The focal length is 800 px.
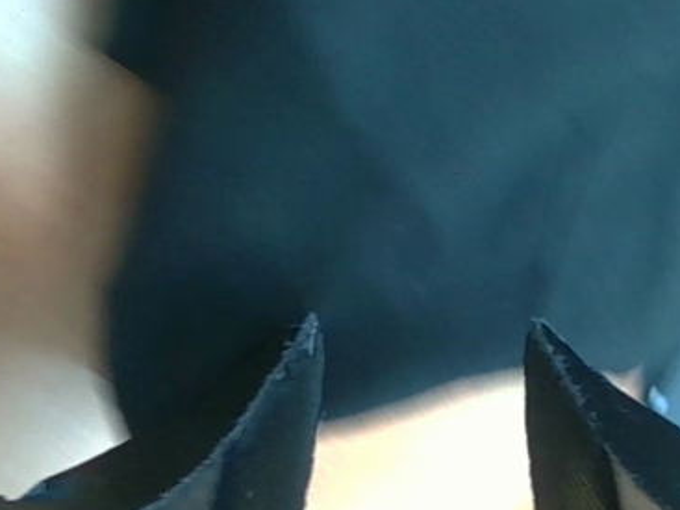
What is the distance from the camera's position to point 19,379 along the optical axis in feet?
0.46

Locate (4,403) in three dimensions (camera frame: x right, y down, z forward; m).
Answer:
(-0.055, 0.024, 0.138)

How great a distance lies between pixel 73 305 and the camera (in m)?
0.14

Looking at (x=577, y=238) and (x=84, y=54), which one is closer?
(x=84, y=54)

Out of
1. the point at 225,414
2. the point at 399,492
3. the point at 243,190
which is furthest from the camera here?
the point at 399,492

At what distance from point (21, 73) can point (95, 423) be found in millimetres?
66

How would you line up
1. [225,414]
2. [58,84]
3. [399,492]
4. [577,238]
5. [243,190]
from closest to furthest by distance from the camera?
[225,414], [58,84], [243,190], [577,238], [399,492]

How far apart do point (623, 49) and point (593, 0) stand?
0.02m

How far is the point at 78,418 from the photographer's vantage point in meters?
0.15

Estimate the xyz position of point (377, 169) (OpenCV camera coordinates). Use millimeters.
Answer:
(8, -17, 157)

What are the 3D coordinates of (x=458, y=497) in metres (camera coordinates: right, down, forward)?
(0.040, 0.081, 0.264)

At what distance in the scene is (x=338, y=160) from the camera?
15.2cm

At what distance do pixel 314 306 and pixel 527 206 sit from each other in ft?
0.21

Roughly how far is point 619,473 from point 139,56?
96 millimetres

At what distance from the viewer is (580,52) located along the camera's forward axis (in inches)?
7.32

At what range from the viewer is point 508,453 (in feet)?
0.91

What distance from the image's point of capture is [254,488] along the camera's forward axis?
93mm

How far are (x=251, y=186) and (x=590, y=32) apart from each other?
9.5 cm

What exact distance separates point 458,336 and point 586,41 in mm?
78

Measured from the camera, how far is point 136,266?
14.3cm

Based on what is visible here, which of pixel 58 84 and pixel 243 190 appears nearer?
pixel 58 84

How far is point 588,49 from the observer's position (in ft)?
0.61

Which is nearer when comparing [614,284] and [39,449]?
[39,449]
